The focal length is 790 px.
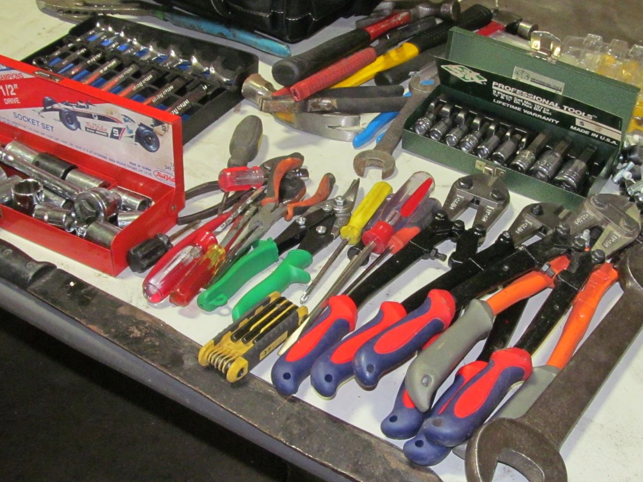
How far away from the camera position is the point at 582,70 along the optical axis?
1143 millimetres

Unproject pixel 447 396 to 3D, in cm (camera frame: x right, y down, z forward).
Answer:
(14, 17, 84)

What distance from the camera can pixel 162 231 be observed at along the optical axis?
108 centimetres

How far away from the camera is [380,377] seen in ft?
2.88

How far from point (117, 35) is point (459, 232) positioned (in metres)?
0.72

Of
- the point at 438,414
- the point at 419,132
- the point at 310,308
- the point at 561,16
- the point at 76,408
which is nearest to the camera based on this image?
the point at 438,414

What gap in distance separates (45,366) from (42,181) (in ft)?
3.00

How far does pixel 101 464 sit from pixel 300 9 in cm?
103

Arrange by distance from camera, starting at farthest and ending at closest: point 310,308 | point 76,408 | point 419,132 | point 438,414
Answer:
point 76,408
point 419,132
point 310,308
point 438,414

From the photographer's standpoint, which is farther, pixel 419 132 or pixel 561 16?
pixel 561 16

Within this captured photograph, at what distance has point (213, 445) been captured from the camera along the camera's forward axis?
174 cm

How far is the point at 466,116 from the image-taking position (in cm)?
125

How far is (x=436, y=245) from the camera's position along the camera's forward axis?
3.50 feet

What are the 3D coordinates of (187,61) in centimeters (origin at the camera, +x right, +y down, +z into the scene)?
(-23, -31, 136)

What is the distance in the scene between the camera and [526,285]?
0.98 metres

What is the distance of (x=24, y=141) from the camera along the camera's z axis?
1168 millimetres

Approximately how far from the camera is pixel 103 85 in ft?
4.31

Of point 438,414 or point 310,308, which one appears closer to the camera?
point 438,414

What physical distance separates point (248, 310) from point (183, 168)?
311mm

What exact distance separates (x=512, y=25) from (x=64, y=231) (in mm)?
953

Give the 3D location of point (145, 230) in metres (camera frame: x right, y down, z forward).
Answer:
(-0.23, -0.01, 1.04)

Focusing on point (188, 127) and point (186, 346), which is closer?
point (186, 346)

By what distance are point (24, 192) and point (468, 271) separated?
59 centimetres
